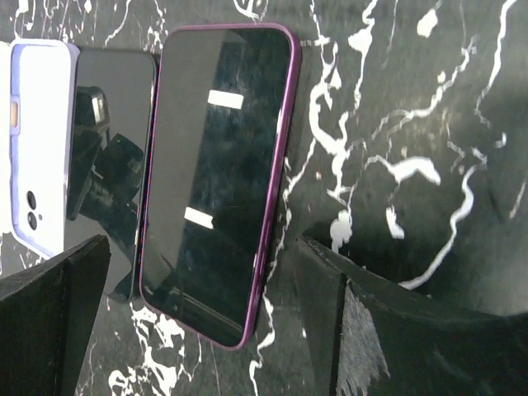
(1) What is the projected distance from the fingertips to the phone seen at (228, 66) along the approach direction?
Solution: 65 mm
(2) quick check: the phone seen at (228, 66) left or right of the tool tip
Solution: right
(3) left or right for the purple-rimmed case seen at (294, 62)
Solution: right
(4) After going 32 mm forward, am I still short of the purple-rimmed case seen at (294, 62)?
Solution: yes
